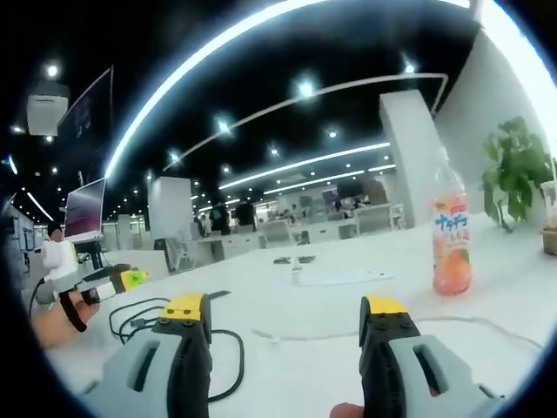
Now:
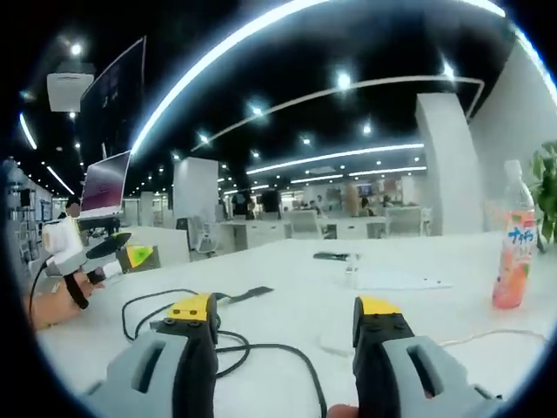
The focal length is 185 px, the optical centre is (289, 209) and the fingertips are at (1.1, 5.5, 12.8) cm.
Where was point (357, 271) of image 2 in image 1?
[301, 270]
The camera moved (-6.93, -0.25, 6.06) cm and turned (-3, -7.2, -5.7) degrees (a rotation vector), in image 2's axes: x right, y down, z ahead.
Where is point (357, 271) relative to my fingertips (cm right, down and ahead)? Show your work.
In image 1: (301, 270)
Lens distortion: too large to triangulate
Depth ≈ 32.8 cm
Right of the camera ≈ 13.1 cm
Down from the camera ≈ 12.0 cm
From the fingertips = (right, down, depth) - fingertips = (13.1, 12.0, 32.8) - (1.1, 5.5, 12.8) = (12.0, 6.5, 20.0) cm
Would the fingertips close on that exact spot? no
